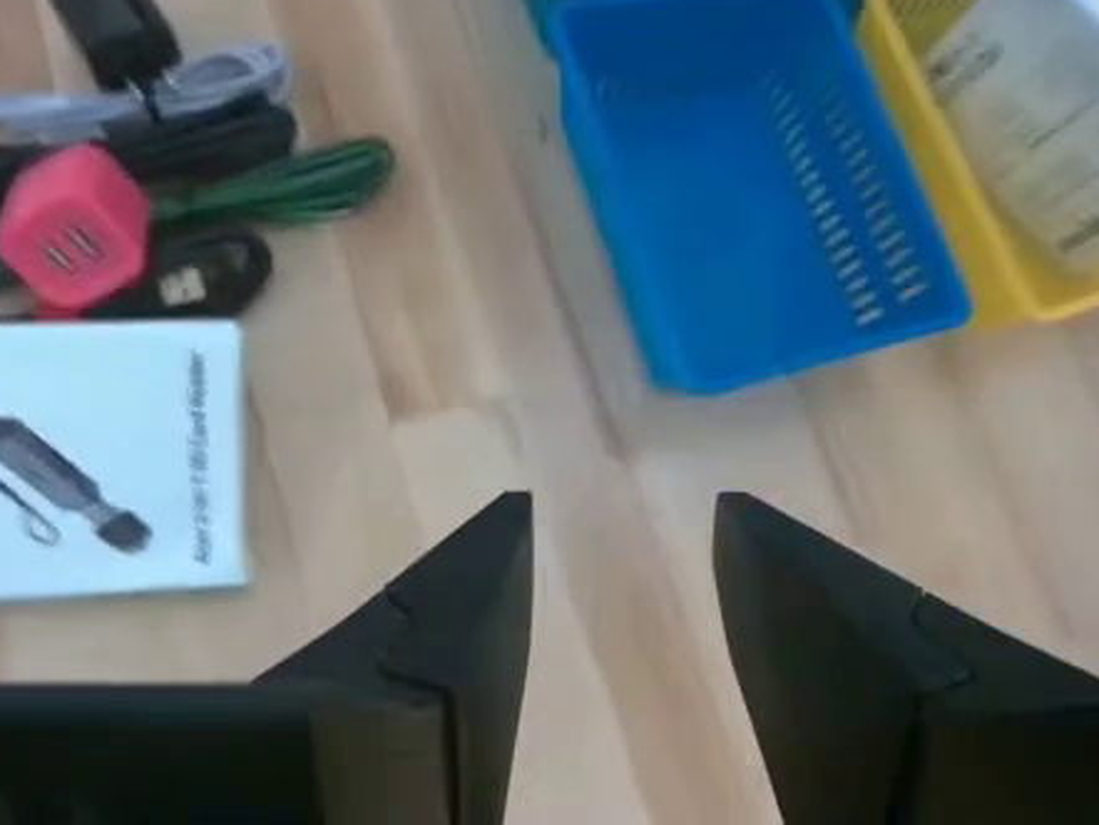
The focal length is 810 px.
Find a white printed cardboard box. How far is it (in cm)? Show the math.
Position in the image: (31, 441)
Endpoints: (27, 327), (37, 598)
Apparent span = √((37 - 27)² + (598 - 327)²) = 271 px
Real span ≈ 8.3 cm
Depth = focal length × real span / apparent span = 810 × 8.3 / 271 = 24.8 cm
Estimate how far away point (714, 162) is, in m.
0.34
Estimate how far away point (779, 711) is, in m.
0.08
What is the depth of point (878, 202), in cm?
30.6
